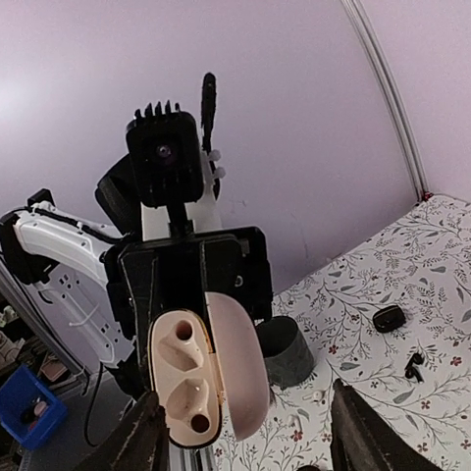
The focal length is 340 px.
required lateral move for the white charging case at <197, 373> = Left.
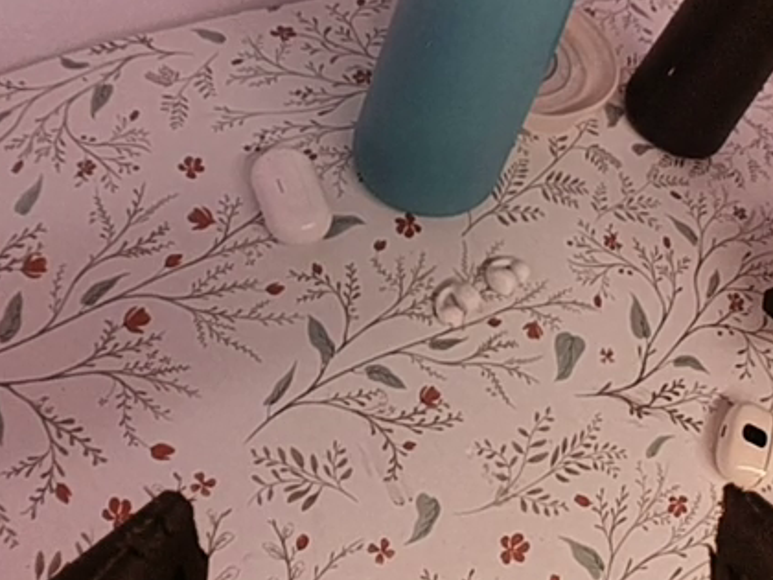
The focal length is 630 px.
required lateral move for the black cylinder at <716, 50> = Right.
